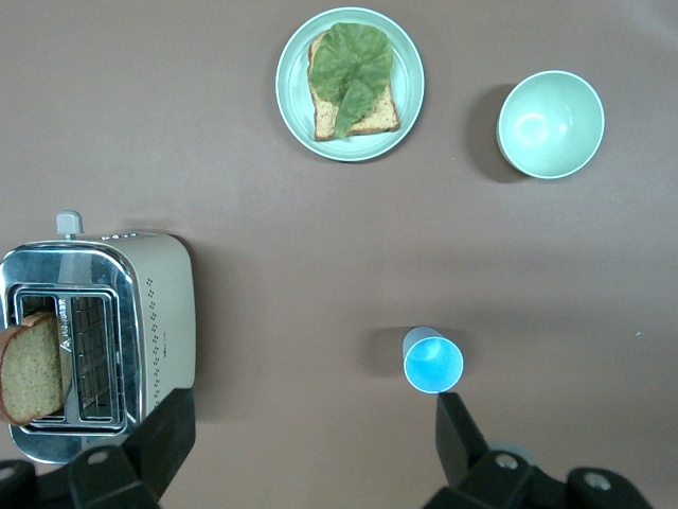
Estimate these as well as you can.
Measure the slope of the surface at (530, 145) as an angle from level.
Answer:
7 degrees
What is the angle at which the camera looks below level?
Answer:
83 degrees
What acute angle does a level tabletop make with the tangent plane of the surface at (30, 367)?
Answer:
70 degrees
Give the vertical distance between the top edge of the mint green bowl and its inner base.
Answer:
37 millimetres
